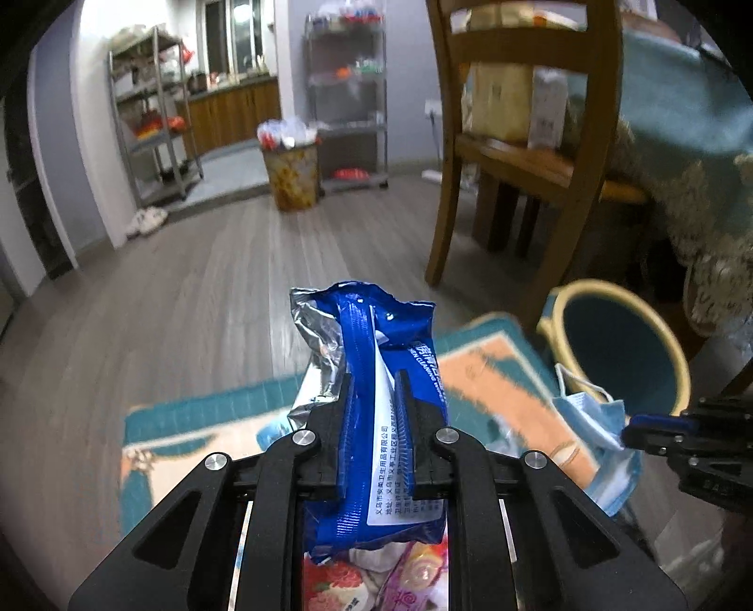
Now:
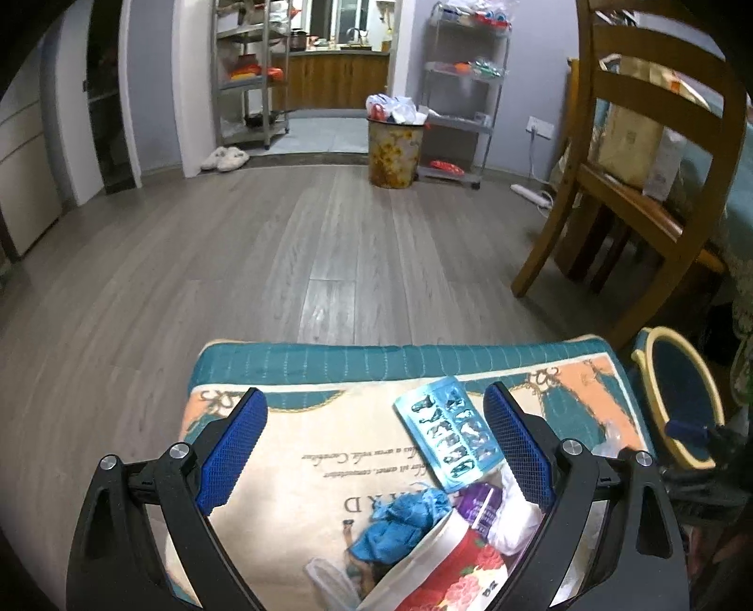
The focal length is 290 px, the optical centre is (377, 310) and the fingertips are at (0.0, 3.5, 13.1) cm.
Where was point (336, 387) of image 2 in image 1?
[212, 430]
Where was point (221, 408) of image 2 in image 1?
[140, 463]
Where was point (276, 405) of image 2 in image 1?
[174, 454]
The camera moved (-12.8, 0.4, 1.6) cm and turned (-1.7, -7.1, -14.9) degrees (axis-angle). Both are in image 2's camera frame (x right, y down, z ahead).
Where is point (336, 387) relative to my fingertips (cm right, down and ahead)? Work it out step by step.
Match in image 1: (212, 430)
Lens distortion: too large to triangulate
Estimated depth ≈ 25.5 cm
Right of the camera ≈ -3.8 cm
Down from the camera ≈ 6.9 cm
Offset = (right, down, depth) - fingertips = (-3.8, 6.9, 25.5) - (0.0, 3.5, 13.1) = (-3.8, 3.4, 12.4) cm
Between the fingers? no
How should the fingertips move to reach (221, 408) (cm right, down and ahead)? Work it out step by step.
Match in image 1: (140, 463)
Lens distortion: too large to triangulate
Estimated depth ≈ 22.6 cm
Right of the camera ≈ -14.2 cm
Down from the camera ≈ 8.9 cm
Offset = (right, down, depth) - fingertips = (-14.2, 8.9, 22.6) - (0.0, 3.5, 13.1) = (-14.2, 5.4, 9.5) cm
Between the fingers? no
